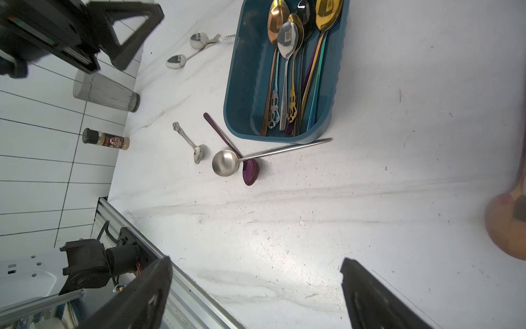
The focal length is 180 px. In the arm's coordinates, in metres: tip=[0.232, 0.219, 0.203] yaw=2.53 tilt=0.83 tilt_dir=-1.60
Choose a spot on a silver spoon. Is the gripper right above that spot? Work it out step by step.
Silver spoon: at (225, 161)
Spot straight below the gripper: (326, 229)
Offset right in the image ≈ -0.169 m
Offset up in the image ≈ 0.103 m
Image right, in the arm's axes = (cos(yaw), sin(yaw)) = (cos(2.53), sin(2.53)) = (-0.819, 0.574)
Image up, in the arm's axes = (-sin(yaw), cos(yaw)) = (-0.574, -0.819)
Move = offset right × image right + offset up × image up = -0.169 × (-0.819, 0.574) + 0.103 × (-0.574, -0.819) = (0.079, -0.181) m
Goal = tip + move = (0.232, 0.219) + (0.079, -0.181) = (0.311, 0.038) m
Distance to move = √(0.079² + (-0.181)²) = 0.197 m
Lined up (within 0.02 m)? 0.197 ≥ 0.02, so no
